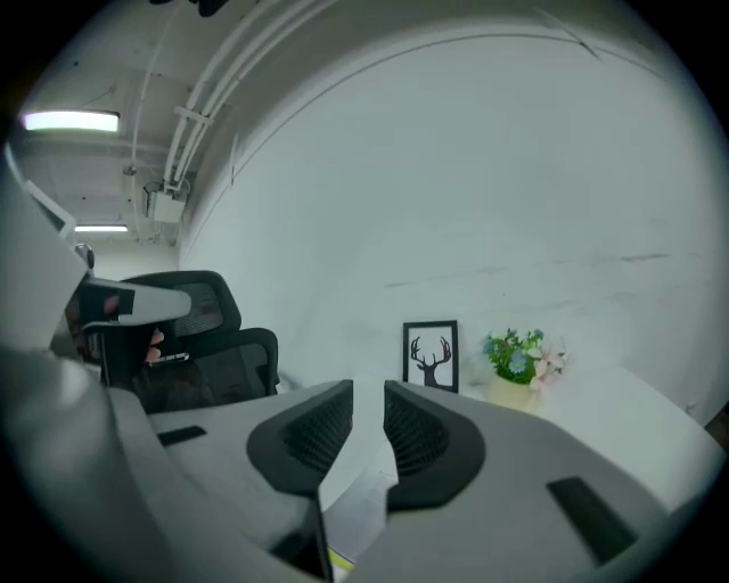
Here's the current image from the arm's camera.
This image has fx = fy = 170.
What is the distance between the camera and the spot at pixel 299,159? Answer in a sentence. The spot at pixel 299,159 sits 0.689 meters from the camera.
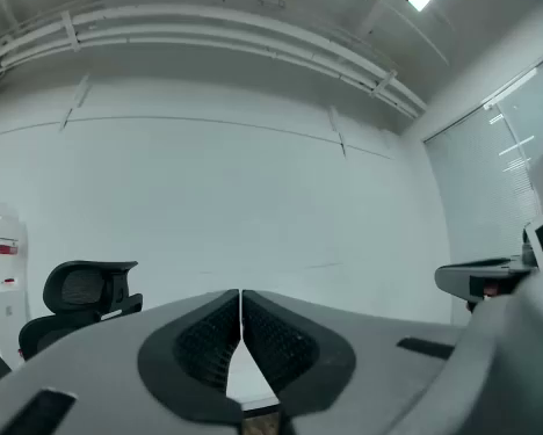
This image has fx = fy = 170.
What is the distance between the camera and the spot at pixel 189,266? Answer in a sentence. The spot at pixel 189,266 sits 0.931 meters from the camera.
